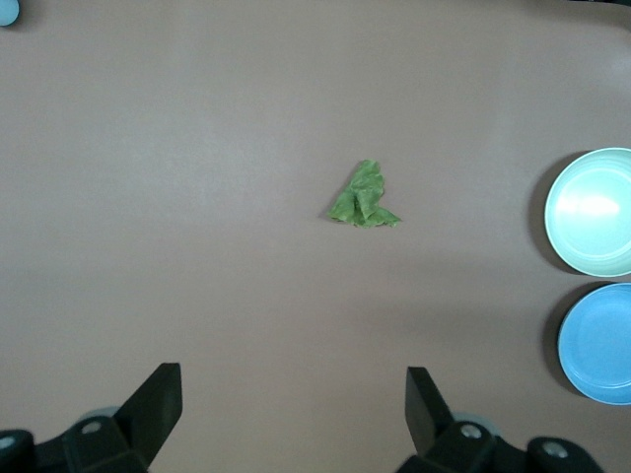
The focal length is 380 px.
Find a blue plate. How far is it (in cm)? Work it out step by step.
Position in the image: (595, 335)
Edges: (594, 291), (594, 398)
Size in the image = 398 − 291 = 107 px
Physical size ≈ 17.4 cm
Depth = focal length × physical size / size in the image = 380 × 17.4 / 107 = 61.8 cm
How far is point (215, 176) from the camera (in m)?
0.615
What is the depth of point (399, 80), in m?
0.596
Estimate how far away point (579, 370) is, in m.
0.611
